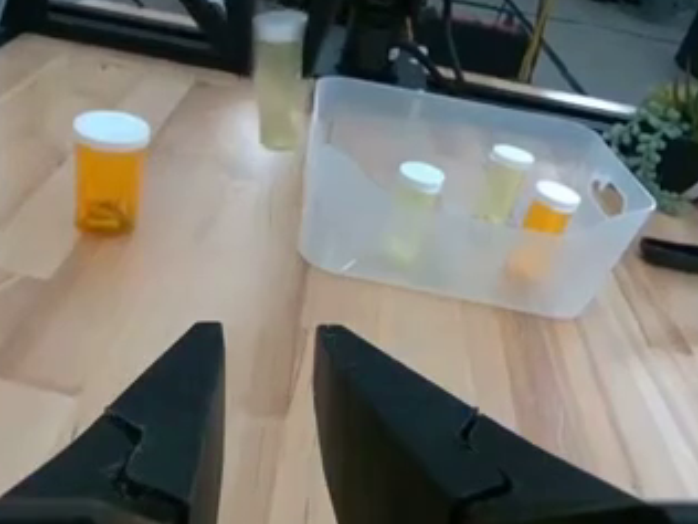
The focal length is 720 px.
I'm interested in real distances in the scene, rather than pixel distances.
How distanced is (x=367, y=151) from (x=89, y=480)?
19.38 inches

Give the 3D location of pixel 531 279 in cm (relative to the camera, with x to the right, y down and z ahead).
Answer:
(10.3, 1.0, 44.7)

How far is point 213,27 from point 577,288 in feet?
1.469

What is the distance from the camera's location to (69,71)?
632mm

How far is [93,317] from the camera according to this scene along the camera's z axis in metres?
0.353

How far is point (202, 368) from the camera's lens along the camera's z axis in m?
0.086

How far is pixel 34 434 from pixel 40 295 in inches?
3.79

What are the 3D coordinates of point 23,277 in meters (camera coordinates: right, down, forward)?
(-0.176, 0.009, 0.364)

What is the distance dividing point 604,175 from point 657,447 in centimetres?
17.9

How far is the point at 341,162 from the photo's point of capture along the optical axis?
1.333 feet

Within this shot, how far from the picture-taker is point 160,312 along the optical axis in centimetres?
37.1

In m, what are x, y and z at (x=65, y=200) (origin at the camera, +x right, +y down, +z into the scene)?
(-0.184, -0.040, 0.440)

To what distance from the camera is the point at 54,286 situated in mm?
365

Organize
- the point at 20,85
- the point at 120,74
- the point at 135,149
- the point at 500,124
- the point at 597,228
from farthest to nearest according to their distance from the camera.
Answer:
the point at 120,74 → the point at 20,85 → the point at 500,124 → the point at 597,228 → the point at 135,149

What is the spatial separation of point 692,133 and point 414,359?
0.372 meters

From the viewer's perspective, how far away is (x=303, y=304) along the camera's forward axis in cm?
41.1

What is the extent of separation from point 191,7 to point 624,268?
46.0 cm

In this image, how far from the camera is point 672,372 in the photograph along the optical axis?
0.448 metres

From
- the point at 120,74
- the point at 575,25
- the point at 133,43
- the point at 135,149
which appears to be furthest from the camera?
the point at 575,25

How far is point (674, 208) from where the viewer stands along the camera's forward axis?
661mm

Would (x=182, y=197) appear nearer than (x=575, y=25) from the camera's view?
Yes

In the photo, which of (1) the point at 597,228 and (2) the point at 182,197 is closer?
(1) the point at 597,228

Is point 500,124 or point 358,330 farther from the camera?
point 500,124
